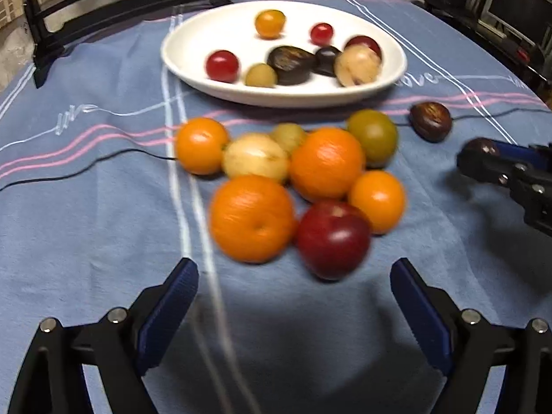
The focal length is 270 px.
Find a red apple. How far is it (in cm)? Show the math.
Pixel: (333, 239)
Edges: (305, 266), (360, 211)
Span in the image = sqrt((360 - 305)^2 + (266 - 211)^2) = 78 px
Physical span: about 3.7 cm
Depth = focal length * physical span / span in the image = 270 * 3.7 / 78 = 12.8 cm
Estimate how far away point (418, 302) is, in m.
0.08
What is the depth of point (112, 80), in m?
0.24
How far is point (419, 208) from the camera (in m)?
0.17
